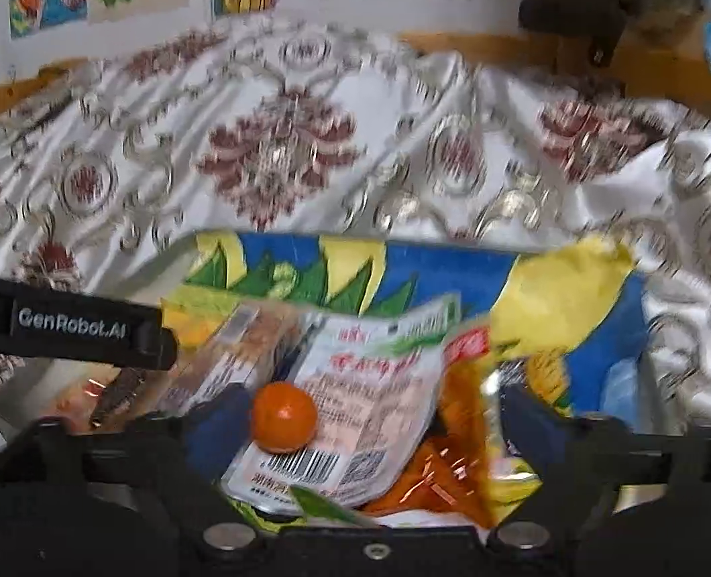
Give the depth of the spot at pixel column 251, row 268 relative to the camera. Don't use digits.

Four hundred twelve millimetres

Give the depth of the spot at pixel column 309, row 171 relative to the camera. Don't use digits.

Four hundred eighty-one millimetres

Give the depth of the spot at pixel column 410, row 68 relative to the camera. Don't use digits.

Five hundred forty-one millimetres

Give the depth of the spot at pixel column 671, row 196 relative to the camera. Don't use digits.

Three hundred seventy-eight millimetres

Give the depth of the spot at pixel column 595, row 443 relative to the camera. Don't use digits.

Eighty-two millimetres

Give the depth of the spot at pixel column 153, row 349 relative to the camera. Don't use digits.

One hundred fifty-one millimetres

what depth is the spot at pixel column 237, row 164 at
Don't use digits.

Four hundred eighty-six millimetres

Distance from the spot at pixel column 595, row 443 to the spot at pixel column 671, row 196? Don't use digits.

Three hundred ninety-five millimetres

